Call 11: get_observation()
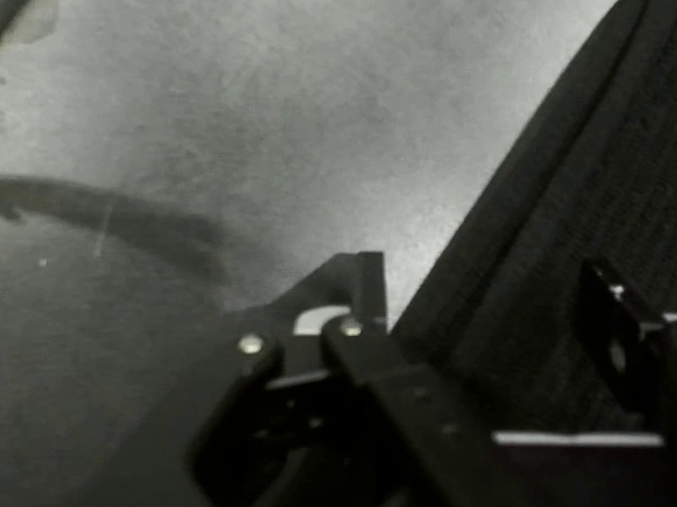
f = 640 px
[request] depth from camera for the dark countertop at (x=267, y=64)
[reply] 17 cm
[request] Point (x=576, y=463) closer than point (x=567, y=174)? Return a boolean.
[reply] True
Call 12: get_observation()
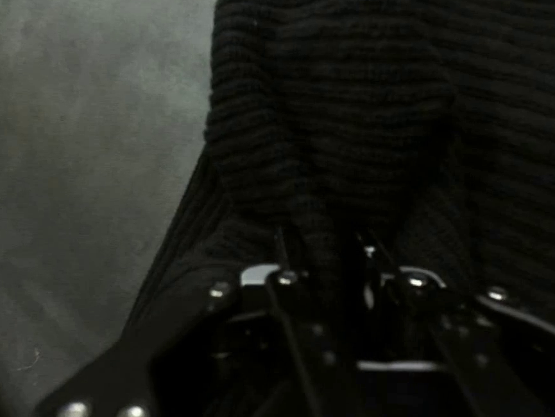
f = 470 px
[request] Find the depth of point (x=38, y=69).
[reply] 30 cm
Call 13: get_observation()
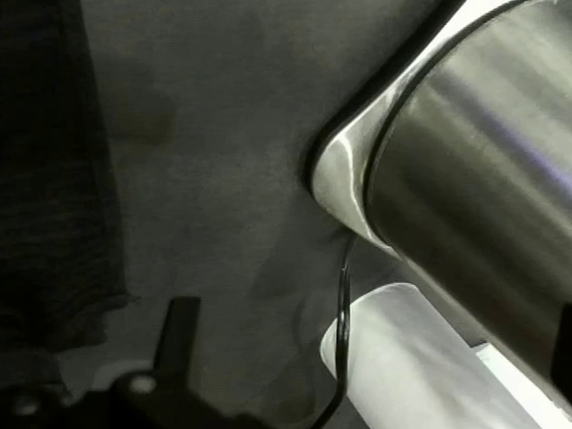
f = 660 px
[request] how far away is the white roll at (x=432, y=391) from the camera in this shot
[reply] 38 cm
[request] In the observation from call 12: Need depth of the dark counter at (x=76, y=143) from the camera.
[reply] 28 cm
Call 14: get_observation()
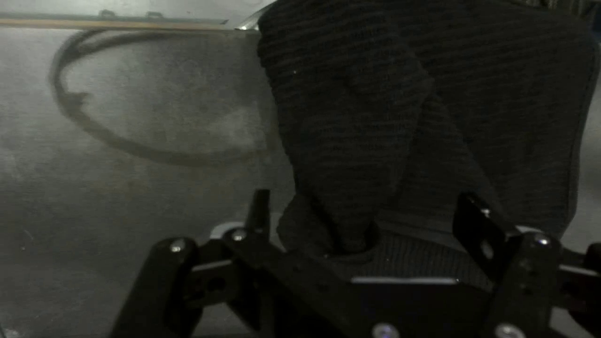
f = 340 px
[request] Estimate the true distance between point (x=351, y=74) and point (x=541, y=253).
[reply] 13 cm
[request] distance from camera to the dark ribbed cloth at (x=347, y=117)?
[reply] 21 cm
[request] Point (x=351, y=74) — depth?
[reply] 20 cm
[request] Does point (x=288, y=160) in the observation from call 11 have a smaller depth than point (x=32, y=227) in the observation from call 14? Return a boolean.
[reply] True
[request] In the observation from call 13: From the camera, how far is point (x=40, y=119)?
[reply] 23 cm
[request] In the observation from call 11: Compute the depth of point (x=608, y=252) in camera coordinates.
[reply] 18 cm
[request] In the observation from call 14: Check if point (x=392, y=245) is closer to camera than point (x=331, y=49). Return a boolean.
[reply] False
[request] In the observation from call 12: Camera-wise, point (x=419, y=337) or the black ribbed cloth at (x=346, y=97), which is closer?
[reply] Point (x=419, y=337)
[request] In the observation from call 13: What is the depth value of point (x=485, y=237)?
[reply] 28 cm
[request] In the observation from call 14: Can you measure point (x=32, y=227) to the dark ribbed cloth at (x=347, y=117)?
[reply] 25 cm
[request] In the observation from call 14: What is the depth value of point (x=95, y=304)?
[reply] 29 cm
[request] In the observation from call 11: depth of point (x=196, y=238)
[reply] 17 cm
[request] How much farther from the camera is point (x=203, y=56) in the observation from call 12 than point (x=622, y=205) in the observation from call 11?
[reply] 6 cm
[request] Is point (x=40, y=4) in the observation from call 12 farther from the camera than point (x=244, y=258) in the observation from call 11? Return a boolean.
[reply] True
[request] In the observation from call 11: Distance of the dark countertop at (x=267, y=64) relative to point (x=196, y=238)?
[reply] 5 cm
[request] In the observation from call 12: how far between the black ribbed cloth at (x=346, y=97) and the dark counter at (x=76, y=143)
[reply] 19 cm
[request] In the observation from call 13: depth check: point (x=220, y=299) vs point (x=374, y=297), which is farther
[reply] Point (x=374, y=297)
